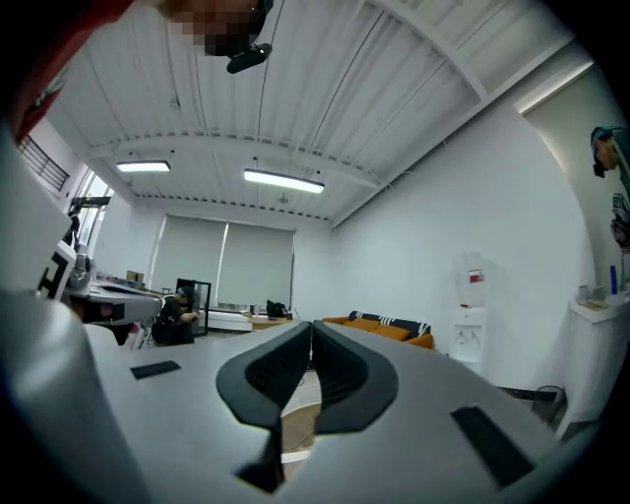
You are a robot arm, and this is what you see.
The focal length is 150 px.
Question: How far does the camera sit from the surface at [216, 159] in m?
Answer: Roughly 1.91 m.

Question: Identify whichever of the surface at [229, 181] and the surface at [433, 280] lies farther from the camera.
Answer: The surface at [229, 181].

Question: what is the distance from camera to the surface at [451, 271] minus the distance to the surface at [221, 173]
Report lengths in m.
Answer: Roughly -1.01 m.

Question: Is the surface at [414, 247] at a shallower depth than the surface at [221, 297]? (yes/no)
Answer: Yes.

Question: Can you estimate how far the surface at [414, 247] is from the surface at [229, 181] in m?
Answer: Roughly 3.23 m.

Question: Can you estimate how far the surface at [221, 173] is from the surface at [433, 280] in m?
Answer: Roughly 3.53 m.

